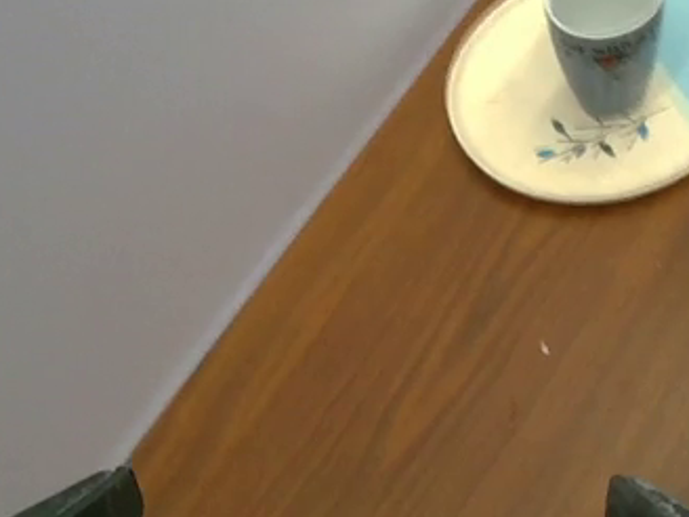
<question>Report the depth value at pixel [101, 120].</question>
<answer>0.465 m</answer>
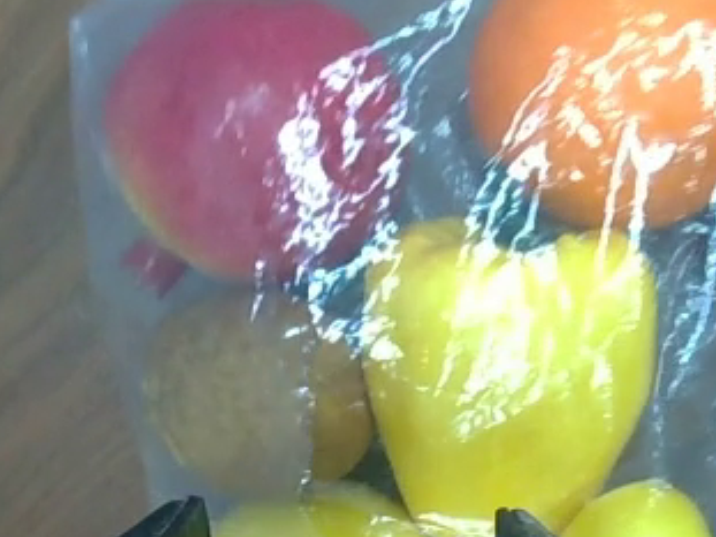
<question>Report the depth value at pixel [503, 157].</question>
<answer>0.211 m</answer>
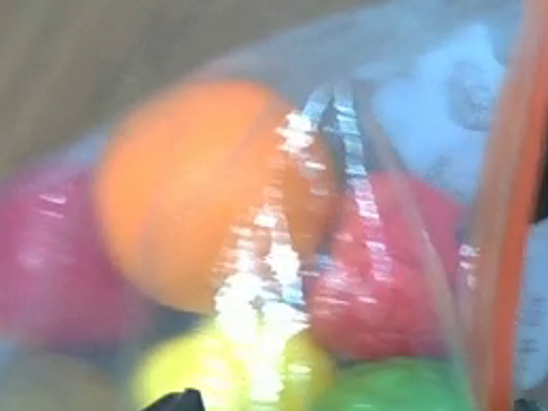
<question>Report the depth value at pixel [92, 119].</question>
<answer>0.370 m</answer>
